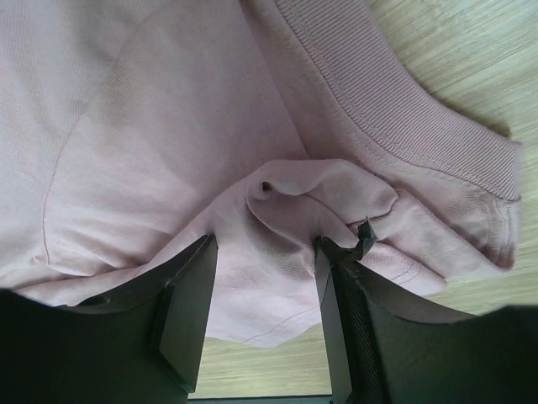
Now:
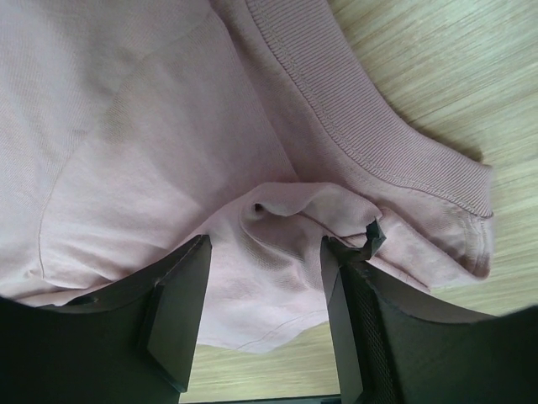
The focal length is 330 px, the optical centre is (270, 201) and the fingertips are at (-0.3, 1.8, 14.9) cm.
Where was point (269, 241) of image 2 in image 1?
[277, 224]
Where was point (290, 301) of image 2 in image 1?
[298, 292]
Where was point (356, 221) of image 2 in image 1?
[370, 203]
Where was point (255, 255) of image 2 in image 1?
[262, 239]
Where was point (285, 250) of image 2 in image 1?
[293, 234]
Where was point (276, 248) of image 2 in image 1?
[284, 232]
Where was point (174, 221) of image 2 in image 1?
[178, 204]
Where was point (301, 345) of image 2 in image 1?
[309, 341]
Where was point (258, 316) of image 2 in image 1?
[265, 308]
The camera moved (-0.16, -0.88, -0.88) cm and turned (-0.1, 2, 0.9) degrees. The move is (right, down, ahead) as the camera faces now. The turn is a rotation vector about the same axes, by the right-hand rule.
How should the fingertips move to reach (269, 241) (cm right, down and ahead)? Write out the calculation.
Same point in image 1: (277, 224)
Lens distortion: small
With the camera's turn undone = (277, 224) rotated by (0.1, -2, -0.9) degrees = (266, 223)
Disparity in y = 223 - 241 = -18 px
Pixels from centre = 223 - 201 = 22 px
Depth = (focal length * move down - pixels from centre * move ahead) / disparity = (330 * (-0.88) - 22 * (-0.88)) / (-18) = (-290.4 - (-19.36)) / (-18) = -271.04 / (-18) = 15.1 cm
Right of the camera = (x - centre x) * depth / focal length = (269 - 270) * 15.1 / 330 = 0.0 cm
Down from the camera = (y - centre y) * depth / focal length = (241 - 201) * 15.1 / 330 = 1.8 cm
Offset = (right, down, depth) - fingertips = (0.0, 1.8, 15.1) - (-0.3, 1.8, 14.9) = (0.3, 0.0, 0.2) cm
Between the fingers? yes
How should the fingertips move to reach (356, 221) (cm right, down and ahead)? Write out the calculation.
Same point in image 1: (370, 203)
Lens distortion: small
With the camera's turn undone = (370, 203) rotated by (0.1, -2, -0.9) degrees = (358, 201)
Disparity in y = 201 - 221 = -20 px
Pixels from centre = 201 - 201 = 0 px
Depth = (focal length * move down - pixels from centre * move ahead) / disparity = (330 * (-0.88) - 0 * (-0.88)) / (-20) = (-290.4 - 0) / (-20) = -290.4 / (-20) = 14.5 cm
Right of the camera = (x - centre x) * depth / focal length = (356 - 270) * 14.5 / 330 = 3.8 cm
Down from the camera = (y - centre y) * depth / focal length = (221 - 201) * 14.5 / 330 = 0.9 cm
Offset = (right, down, depth) - fingertips = (3.8, 0.9, 14.5) - (-0.3, 1.8, 14.9) = (4.1, -0.9, -0.4) cm
Between the fingers? maybe
